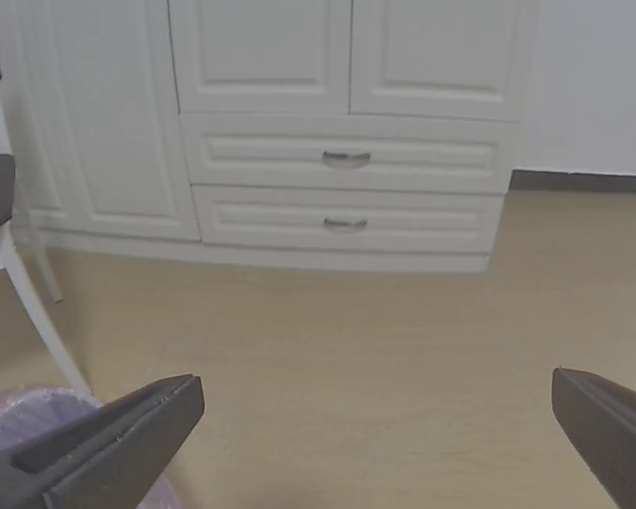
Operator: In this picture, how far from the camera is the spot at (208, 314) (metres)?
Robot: 0.960 m.
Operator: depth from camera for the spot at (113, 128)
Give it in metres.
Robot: 0.886 m.
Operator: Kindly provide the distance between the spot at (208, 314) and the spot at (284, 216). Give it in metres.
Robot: 0.312 m.
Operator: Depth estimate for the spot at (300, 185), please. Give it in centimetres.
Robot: 91.4 cm.
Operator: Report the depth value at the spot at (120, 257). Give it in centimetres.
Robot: 114.9 cm.
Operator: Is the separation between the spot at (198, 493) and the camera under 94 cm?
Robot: Yep.
